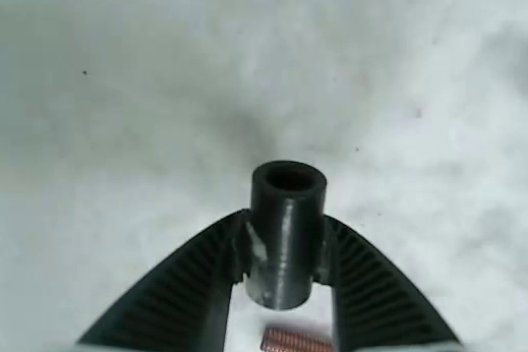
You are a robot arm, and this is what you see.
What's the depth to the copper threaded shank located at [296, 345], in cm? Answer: Close to 15.4 cm.
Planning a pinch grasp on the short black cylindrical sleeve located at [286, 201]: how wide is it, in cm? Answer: Close to 1.8 cm.
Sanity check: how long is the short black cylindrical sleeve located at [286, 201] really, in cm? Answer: Looks like 3.6 cm.
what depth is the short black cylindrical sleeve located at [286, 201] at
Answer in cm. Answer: It's about 10.2 cm away.
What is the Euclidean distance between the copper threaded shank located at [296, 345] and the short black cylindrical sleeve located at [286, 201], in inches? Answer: About 2.9 in.
